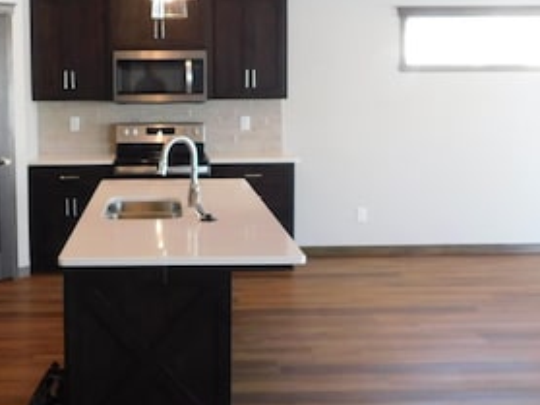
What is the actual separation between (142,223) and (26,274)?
281cm

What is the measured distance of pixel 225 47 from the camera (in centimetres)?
594

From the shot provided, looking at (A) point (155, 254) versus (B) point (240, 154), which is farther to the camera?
(B) point (240, 154)

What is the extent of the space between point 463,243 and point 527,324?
1861 millimetres

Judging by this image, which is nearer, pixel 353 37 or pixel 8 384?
pixel 8 384

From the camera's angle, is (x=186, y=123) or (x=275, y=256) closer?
(x=275, y=256)

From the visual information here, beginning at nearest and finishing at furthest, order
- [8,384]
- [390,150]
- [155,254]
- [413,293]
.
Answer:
[155,254] < [8,384] < [413,293] < [390,150]

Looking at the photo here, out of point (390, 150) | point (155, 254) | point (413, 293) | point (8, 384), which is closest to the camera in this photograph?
point (155, 254)

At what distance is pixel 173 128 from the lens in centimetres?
604

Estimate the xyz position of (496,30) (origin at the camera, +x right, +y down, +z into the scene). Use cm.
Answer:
(185, -144, 653)

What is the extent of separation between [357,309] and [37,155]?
275 cm

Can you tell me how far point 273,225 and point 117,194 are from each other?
1.10 metres

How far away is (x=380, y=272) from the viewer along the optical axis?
238 inches

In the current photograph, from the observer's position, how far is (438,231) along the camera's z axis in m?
6.63

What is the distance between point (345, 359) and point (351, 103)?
9.05 ft

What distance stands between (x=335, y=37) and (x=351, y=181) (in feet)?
3.89

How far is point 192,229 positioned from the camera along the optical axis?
3052 mm

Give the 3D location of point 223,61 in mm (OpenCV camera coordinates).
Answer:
(-370, -1116, 5960)

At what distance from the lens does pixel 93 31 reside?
18.9 ft

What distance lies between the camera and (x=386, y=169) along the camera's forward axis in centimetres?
649

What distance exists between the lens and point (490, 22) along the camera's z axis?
6.51m

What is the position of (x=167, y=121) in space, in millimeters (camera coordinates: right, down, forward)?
(-839, -664, 6142)

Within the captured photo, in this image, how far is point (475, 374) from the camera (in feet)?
13.2
